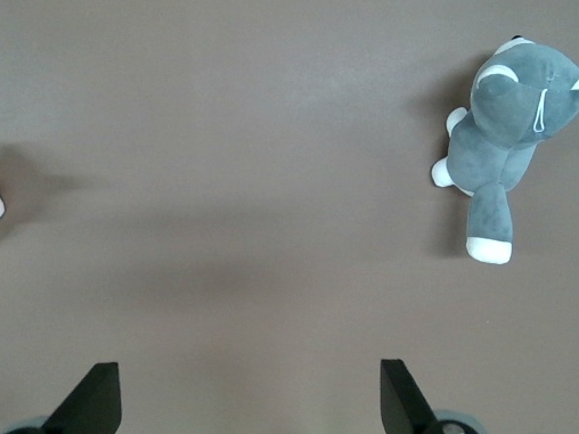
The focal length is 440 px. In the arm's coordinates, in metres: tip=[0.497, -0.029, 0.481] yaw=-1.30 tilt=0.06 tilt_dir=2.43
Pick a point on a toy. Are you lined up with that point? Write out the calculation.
Toy: pixel (529, 90)
Where the gripper would land: (284, 199)
Offset right in the picture ≈ 0.265 m
Offset up in the picture ≈ 0.134 m
Picture right, in the arm's axes = (cos(yaw), sin(yaw)) = (cos(-1.30), sin(-1.30)) = (0.267, -0.964)
Picture up, in the arm's axes = (-sin(yaw), cos(yaw)) = (0.964, 0.267)
Move = offset right × picture right + offset up × picture up = 0.265 × (0.267, -0.964) + 0.134 × (0.964, 0.267) = (0.200, -0.220) m
New position = tip + move = (0.497, -0.029) + (0.200, -0.220) = (0.697, -0.249) m
Distance to move = √(0.200² + (-0.220)²) = 0.297 m
Lined up (within 0.02 m)? 0.297 ≥ 0.02, so no
